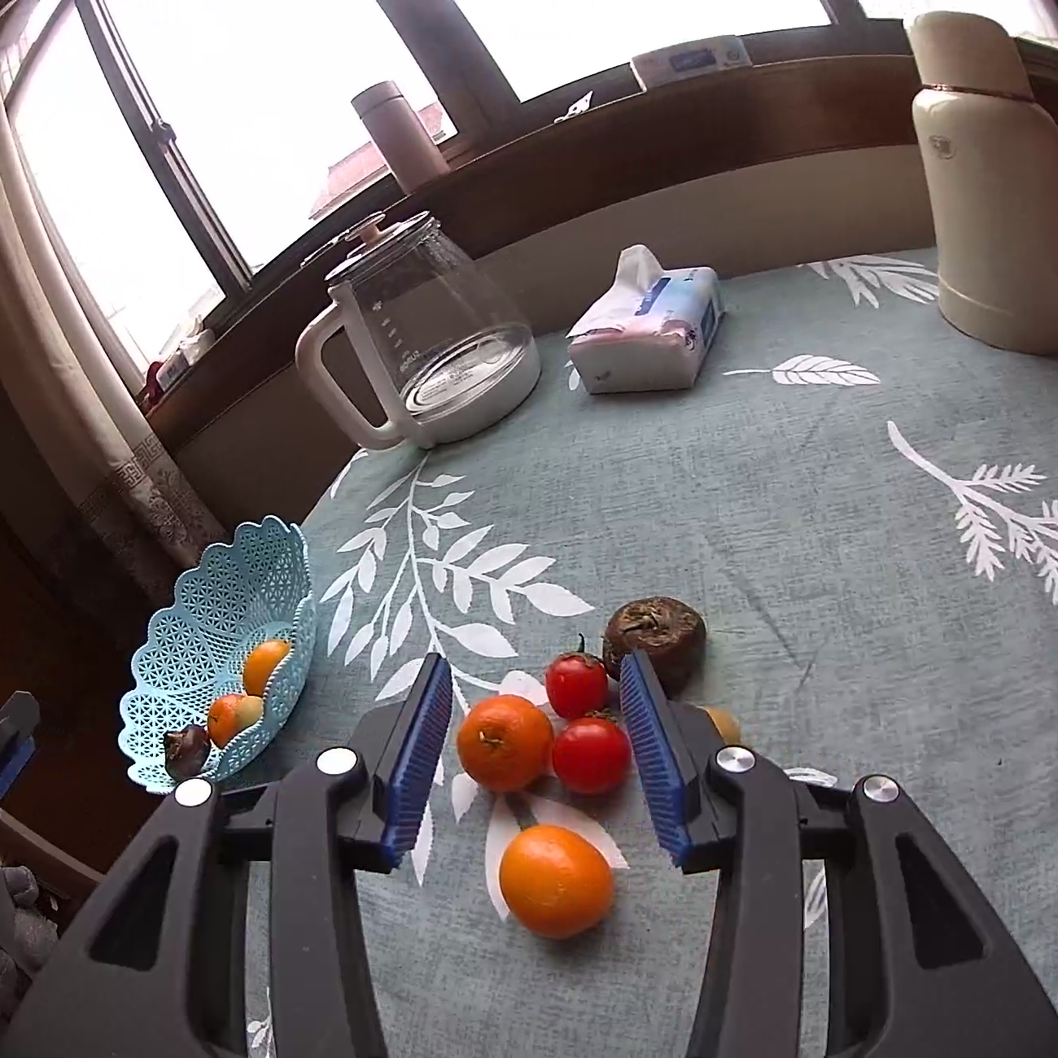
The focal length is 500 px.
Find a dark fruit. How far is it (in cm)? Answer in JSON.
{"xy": [660, 626], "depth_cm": 19.2}
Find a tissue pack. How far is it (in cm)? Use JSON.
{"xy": [646, 336], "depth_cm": 32.2}
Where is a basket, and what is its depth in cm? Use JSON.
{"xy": [248, 592], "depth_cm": 35.9}
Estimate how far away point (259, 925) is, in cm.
16.9
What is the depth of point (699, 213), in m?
0.449
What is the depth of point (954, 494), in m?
0.176
